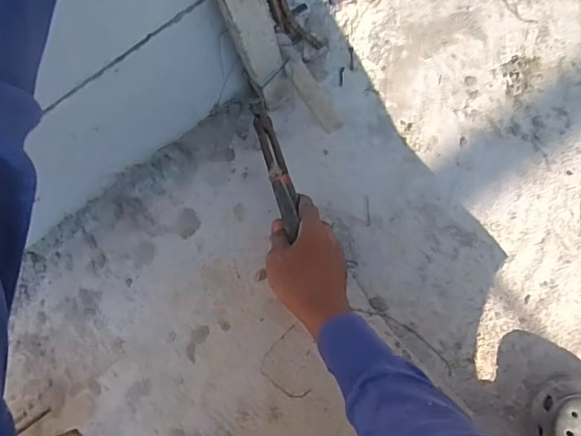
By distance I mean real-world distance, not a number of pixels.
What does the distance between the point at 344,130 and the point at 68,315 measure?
0.406m

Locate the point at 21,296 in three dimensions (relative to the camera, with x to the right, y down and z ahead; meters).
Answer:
(-0.331, 0.096, 0.645)

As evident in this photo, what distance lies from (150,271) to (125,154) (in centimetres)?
14.5

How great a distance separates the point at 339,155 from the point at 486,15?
0.251 meters

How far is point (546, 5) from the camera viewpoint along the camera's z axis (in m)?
0.614

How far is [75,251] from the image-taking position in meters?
0.649

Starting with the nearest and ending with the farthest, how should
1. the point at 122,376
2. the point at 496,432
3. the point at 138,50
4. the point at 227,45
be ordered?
the point at 138,50 → the point at 227,45 → the point at 496,432 → the point at 122,376

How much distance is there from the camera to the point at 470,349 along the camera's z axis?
58.5 cm

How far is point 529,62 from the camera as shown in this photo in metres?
0.612

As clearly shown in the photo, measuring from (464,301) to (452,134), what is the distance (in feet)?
0.653

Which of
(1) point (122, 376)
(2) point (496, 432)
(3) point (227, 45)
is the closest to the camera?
(3) point (227, 45)

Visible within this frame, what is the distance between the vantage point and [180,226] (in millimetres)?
644

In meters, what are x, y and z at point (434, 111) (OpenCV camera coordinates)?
(0.175, -0.130, 0.619)

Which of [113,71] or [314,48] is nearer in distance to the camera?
[113,71]

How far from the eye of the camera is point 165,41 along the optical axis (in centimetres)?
45.8

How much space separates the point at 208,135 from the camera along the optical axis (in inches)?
25.21

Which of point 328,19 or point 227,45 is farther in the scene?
point 328,19

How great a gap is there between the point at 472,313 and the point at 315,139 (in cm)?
27.5

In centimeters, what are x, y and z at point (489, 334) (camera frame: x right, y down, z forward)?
(22.7, 13.3, 58.4)

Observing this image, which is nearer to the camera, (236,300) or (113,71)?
(113,71)

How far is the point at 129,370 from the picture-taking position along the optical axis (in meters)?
0.623

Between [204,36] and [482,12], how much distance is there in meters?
0.358

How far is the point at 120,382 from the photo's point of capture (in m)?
0.621
